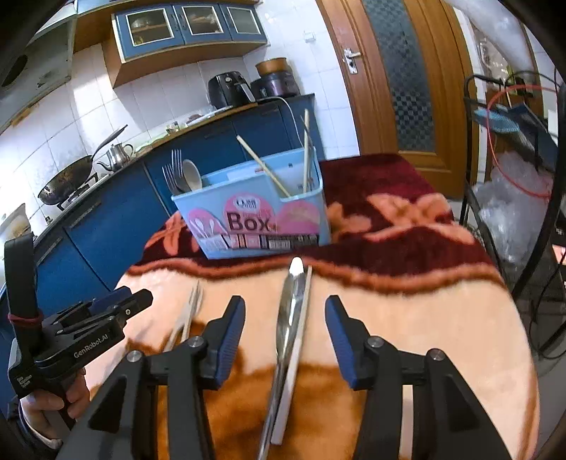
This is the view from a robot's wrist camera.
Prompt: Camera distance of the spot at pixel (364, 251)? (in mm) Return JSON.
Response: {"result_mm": 226}

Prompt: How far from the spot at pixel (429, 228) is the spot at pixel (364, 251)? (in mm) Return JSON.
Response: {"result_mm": 93}

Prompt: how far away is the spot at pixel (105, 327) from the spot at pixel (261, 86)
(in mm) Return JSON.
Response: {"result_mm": 1562}

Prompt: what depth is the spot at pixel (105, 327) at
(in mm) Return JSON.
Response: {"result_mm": 108}

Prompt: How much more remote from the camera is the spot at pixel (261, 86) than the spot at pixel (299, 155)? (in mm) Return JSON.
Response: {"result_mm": 924}

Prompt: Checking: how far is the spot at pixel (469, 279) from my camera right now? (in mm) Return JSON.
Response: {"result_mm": 152}

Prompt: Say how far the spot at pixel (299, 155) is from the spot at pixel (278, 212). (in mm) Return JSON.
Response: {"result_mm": 80}

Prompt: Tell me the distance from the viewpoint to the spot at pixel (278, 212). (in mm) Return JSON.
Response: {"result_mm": 241}

